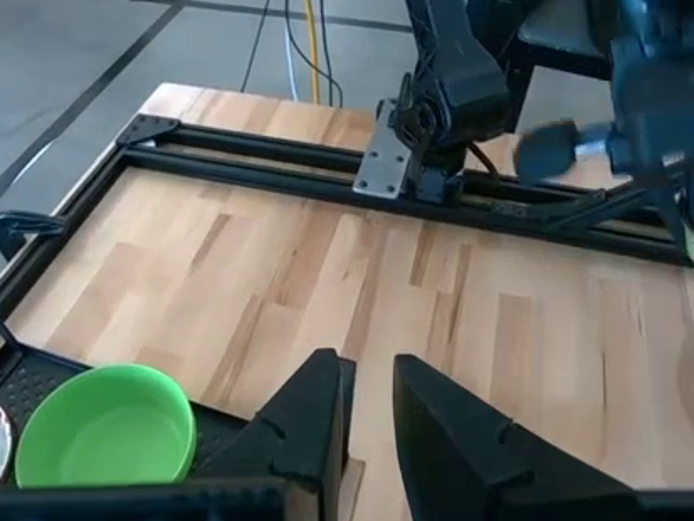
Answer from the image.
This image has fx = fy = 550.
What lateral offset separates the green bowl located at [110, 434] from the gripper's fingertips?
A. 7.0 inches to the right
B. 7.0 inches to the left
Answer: B.
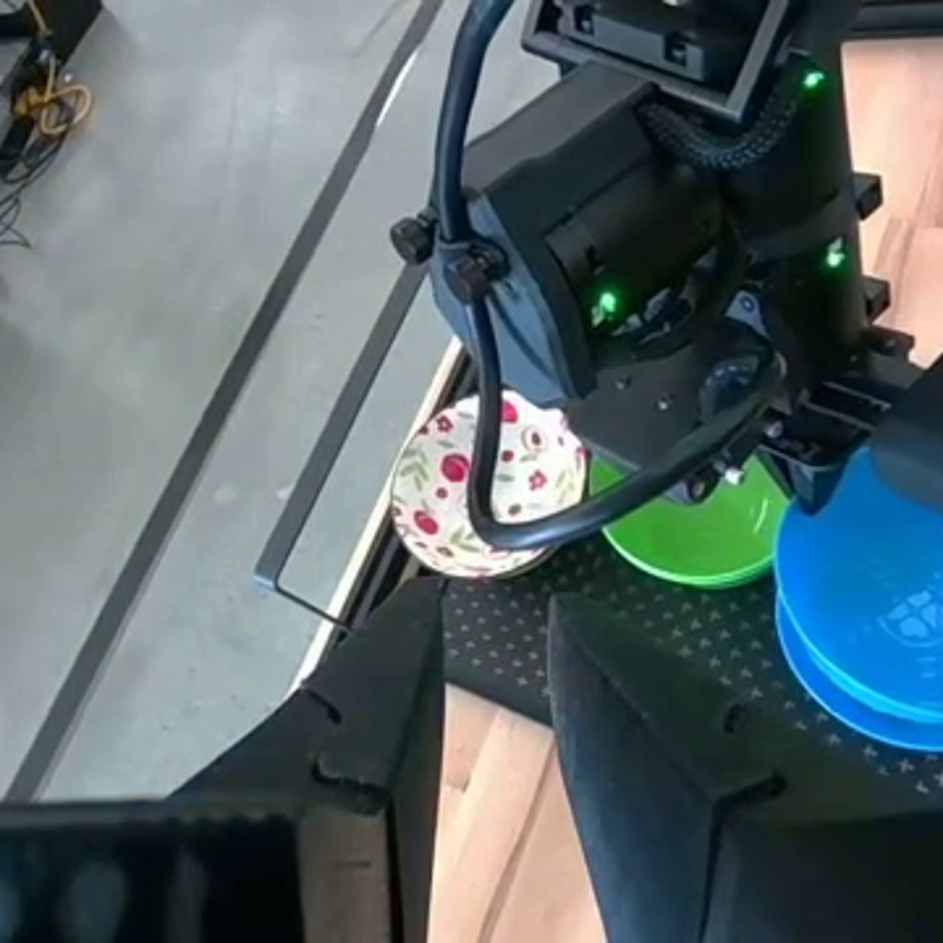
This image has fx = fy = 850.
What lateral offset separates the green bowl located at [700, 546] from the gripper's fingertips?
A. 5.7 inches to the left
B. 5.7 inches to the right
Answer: B.
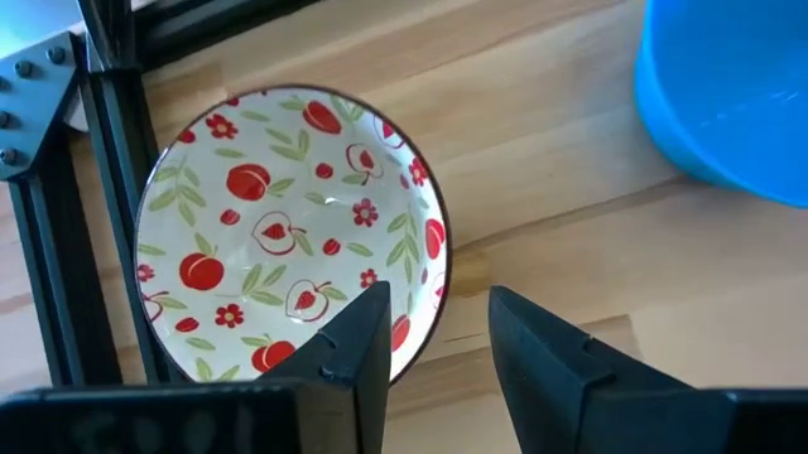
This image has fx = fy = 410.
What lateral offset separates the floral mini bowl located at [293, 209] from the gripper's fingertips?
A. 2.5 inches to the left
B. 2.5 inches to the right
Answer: A.
